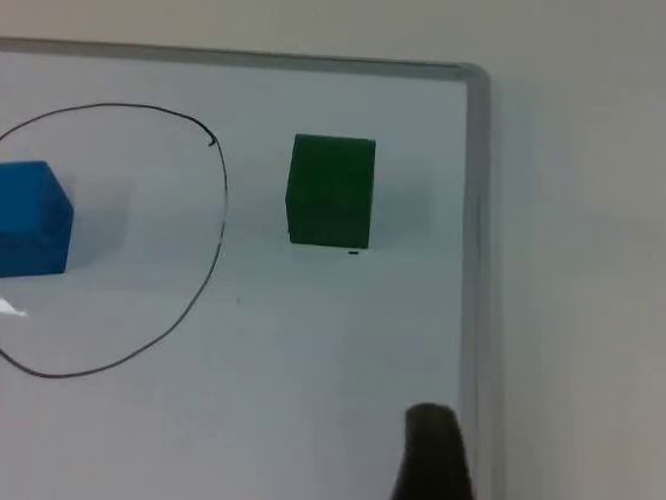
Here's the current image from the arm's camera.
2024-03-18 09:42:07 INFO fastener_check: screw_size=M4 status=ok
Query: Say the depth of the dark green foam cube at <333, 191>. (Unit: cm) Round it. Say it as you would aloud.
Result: Forty-one centimetres
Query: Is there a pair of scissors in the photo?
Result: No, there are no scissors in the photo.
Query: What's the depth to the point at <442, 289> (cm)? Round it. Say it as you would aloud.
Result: Forty-four centimetres
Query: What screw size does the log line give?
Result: The log line gives a screw size of M4.
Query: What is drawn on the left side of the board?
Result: It is a rough circle drawn with a thin line.
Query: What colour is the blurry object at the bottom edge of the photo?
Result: It is black.
